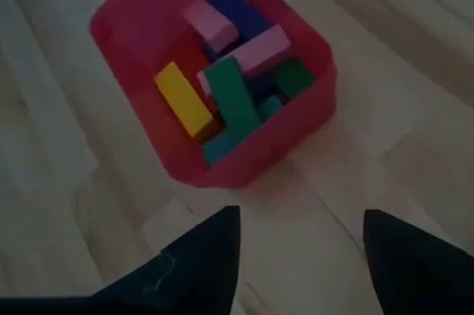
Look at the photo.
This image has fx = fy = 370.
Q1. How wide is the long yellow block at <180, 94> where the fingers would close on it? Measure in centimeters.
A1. 2.3

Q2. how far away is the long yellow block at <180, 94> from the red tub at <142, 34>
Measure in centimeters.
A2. 7.3

